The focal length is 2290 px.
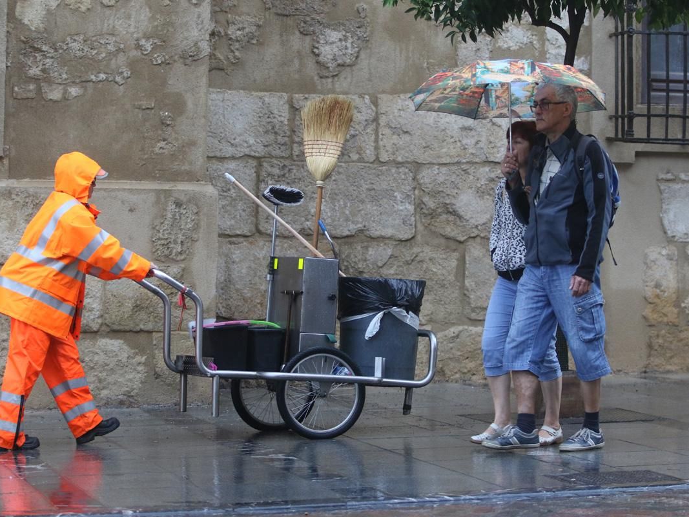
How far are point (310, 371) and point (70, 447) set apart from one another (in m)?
1.45

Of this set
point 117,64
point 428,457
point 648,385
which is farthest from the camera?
point 648,385

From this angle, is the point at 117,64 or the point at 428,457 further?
the point at 117,64

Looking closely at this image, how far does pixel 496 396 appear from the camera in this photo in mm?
12712

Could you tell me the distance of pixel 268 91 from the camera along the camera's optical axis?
1731 centimetres

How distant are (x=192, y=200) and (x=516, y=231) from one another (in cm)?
311

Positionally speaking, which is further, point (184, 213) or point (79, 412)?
point (184, 213)

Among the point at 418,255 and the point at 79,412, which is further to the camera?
the point at 418,255

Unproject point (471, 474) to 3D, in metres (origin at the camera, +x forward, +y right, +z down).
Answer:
(10.95, 0.60, 1.03)

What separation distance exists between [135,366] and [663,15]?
4049mm

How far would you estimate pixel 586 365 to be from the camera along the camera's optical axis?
11994 mm

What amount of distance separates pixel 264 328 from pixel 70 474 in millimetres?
2305

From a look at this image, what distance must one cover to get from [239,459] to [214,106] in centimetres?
587

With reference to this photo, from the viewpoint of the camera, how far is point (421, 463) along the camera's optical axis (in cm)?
1150

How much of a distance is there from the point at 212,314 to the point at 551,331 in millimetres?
3340

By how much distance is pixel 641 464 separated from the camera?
453 inches

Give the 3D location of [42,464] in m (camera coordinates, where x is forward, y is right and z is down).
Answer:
(11.22, -1.48, 1.01)

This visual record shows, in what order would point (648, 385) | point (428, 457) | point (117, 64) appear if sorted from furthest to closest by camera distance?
point (648, 385) > point (117, 64) > point (428, 457)

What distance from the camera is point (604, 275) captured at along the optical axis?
18425mm

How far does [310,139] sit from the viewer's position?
14445 millimetres

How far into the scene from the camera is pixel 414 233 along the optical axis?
1774cm

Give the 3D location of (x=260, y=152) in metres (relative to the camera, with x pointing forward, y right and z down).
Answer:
(17.17, -0.63, -0.80)

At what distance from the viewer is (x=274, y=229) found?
13773 mm
